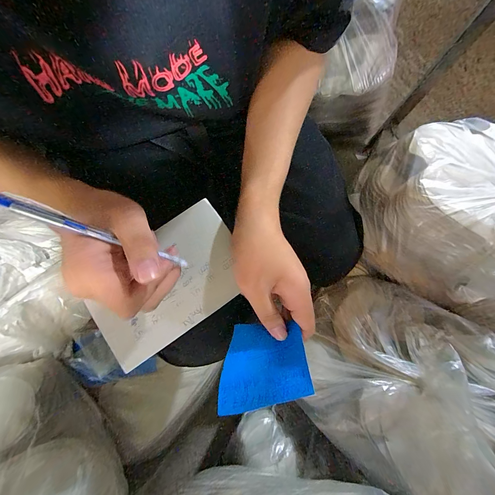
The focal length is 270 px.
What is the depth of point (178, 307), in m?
0.260
